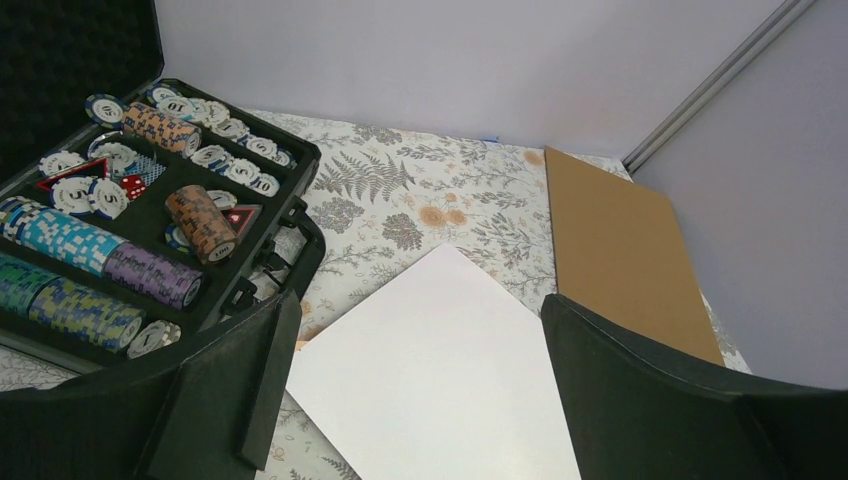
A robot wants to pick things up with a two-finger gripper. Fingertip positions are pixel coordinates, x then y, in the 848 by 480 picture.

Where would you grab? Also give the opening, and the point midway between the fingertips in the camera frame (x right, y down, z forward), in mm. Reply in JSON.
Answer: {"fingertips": [[157, 250], [236, 213]], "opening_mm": 82, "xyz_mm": [-219, -13, 413]}

